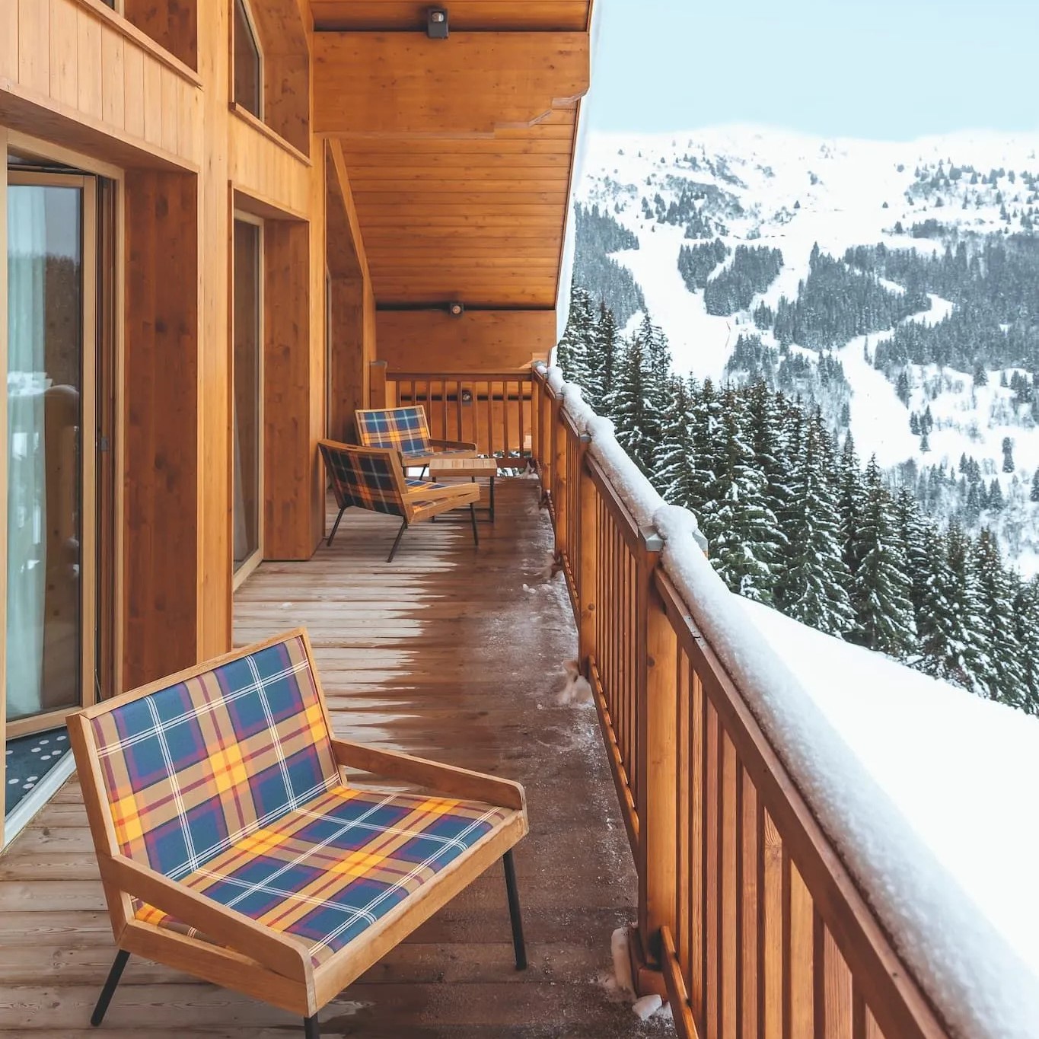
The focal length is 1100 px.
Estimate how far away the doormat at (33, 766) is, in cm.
332.2
